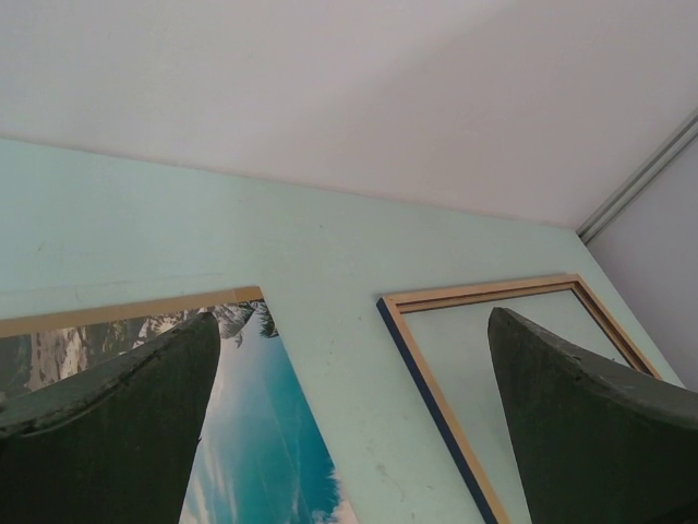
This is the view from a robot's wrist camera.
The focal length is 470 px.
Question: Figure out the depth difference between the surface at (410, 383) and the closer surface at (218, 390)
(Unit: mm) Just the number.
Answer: 99

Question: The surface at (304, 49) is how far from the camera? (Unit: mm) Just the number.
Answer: 575

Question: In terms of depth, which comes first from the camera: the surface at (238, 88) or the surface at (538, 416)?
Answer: surface at (538, 416)

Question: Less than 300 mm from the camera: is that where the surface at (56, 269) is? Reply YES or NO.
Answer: NO

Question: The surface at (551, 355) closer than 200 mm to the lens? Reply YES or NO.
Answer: YES

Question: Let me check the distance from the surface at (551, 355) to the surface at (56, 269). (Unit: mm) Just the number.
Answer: 515

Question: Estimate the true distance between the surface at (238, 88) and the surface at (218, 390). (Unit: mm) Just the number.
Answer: 368

